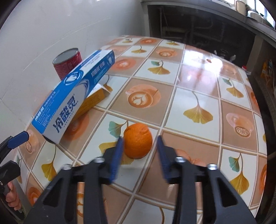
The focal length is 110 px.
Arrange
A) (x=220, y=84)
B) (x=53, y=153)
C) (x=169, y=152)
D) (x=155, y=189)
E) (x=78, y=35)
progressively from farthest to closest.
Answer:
(x=78, y=35)
(x=220, y=84)
(x=53, y=153)
(x=155, y=189)
(x=169, y=152)

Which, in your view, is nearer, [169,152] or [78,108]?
[169,152]

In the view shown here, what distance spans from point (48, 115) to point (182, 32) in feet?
4.969

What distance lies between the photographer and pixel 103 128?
173 mm

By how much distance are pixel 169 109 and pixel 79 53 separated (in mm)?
216

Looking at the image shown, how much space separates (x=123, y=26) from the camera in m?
0.557

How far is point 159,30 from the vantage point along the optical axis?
1110mm

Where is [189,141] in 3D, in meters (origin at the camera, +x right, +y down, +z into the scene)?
(0.076, 0.044, 0.144)

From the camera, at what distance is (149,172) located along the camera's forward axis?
126 mm

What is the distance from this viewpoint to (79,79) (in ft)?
0.482

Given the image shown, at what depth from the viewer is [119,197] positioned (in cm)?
10.8

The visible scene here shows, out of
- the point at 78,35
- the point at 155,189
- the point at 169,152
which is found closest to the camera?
the point at 169,152

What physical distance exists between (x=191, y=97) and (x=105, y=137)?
0.173 metres

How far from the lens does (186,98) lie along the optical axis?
19.4 centimetres

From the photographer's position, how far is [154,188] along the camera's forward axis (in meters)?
0.113

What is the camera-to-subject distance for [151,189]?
112 mm

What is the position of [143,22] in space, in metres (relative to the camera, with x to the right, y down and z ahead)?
(0.049, -0.871, 0.790)

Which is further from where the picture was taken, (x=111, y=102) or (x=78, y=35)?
(x=78, y=35)

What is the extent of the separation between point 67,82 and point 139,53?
0.255 m

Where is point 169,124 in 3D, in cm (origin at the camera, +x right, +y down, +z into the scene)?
(5.0, 1.9, 16.6)

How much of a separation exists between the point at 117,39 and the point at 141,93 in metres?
0.457

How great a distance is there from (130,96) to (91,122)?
0.288 ft

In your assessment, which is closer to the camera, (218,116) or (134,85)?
(218,116)
